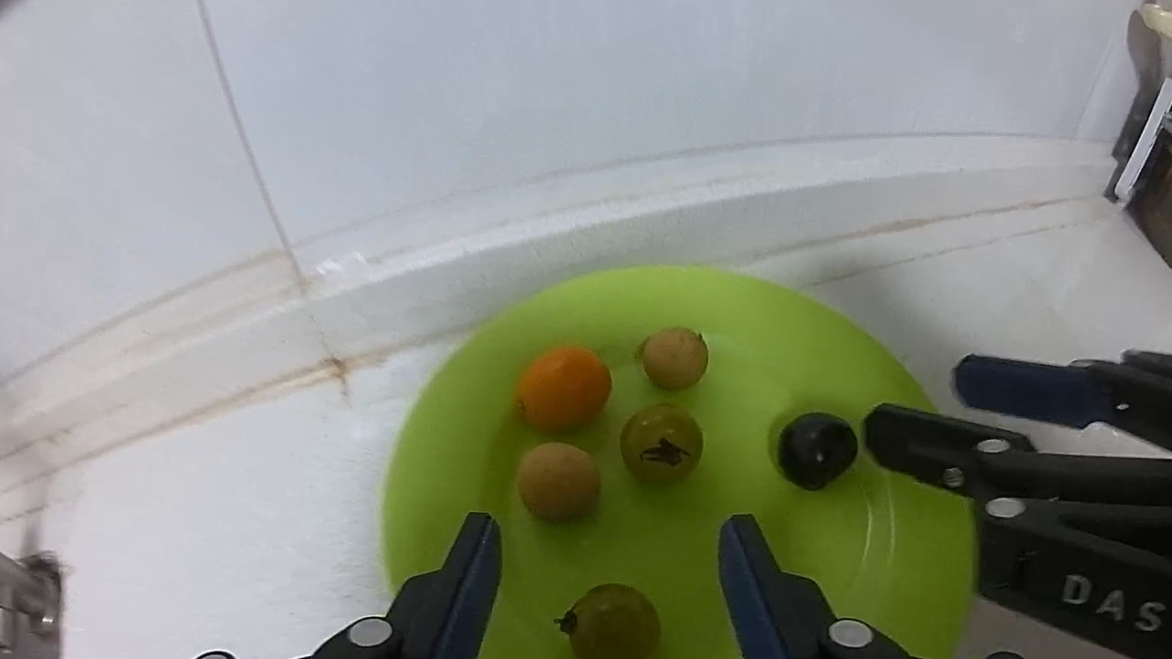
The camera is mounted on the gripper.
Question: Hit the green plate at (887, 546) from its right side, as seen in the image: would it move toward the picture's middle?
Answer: yes

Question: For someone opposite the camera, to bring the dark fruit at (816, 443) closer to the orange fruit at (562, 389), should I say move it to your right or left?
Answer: right

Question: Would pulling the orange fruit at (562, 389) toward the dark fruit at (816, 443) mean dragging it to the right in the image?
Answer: yes

